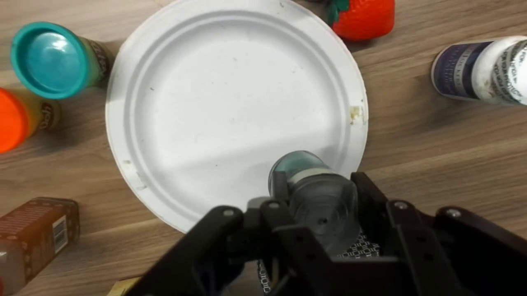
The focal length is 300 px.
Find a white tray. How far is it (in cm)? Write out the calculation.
Position in the image: (230, 102)
Opposite edges: (108, 140), (353, 58)
Apparent span = sqrt((353 - 108)^2 + (140 - 58)^2) = 258 px
Actual span: about 21.4 cm
Distance from the camera = focal length * actual span / apparent span = 300 * 21.4 / 258 = 24.9 cm
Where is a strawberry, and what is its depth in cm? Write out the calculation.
Position in the image: (364, 18)
Opposite edges: (327, 20), (394, 20)
Apparent span = 394 - 327 = 67 px
Actual span: about 4.8 cm
Distance from the camera = focal length * actual span / apparent span = 300 * 4.8 / 67 = 21.5 cm
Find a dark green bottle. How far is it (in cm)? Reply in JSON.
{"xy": [299, 162], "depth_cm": 18.5}
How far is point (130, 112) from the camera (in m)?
0.250
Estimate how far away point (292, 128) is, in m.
0.272
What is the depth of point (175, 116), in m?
0.268
